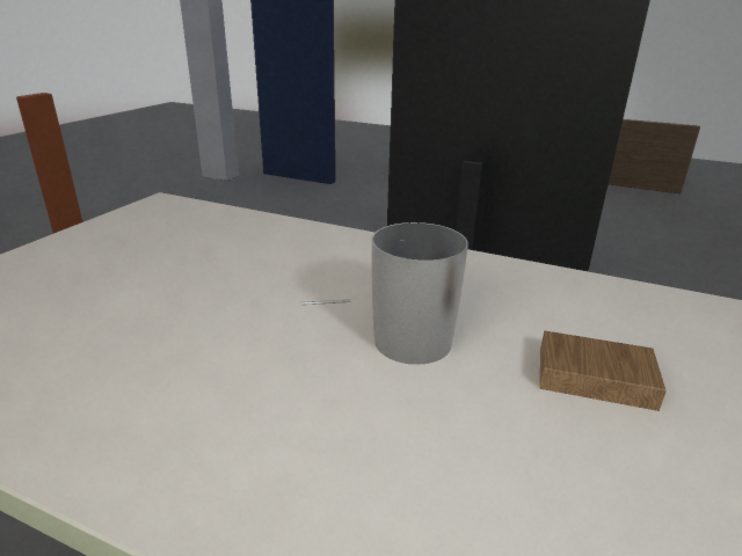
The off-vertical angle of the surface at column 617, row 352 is 90°.
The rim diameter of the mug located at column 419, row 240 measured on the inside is 8.1 centimeters.
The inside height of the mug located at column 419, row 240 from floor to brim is 10.0 centimeters.
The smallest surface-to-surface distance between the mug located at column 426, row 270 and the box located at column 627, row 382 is 7.9 centimeters.
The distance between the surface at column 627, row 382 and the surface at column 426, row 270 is 18.4 centimeters.
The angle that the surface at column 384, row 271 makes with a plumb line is 1°.
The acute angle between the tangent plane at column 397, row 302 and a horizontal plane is 88°.
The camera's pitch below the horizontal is 27°.
